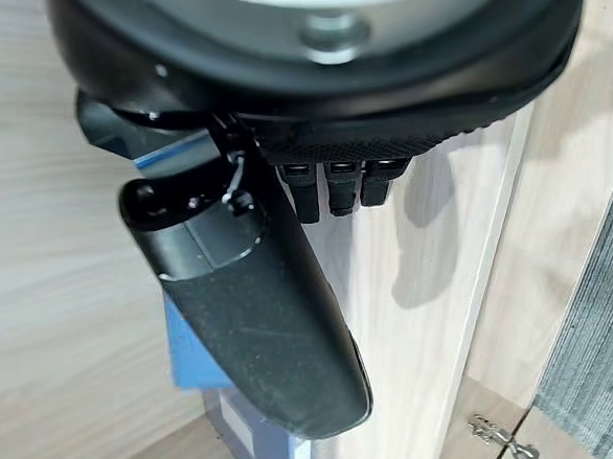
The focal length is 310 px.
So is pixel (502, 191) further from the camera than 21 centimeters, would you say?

no

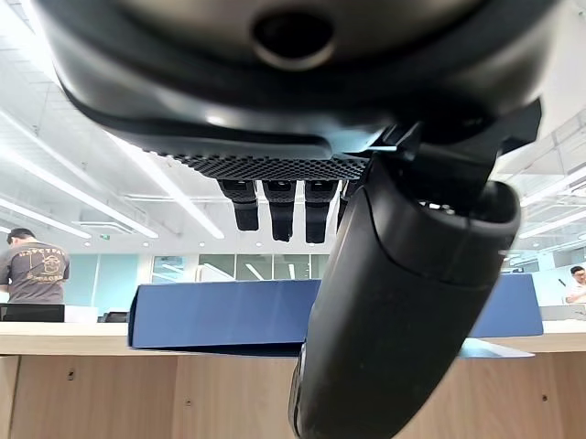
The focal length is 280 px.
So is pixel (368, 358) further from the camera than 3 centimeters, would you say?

yes

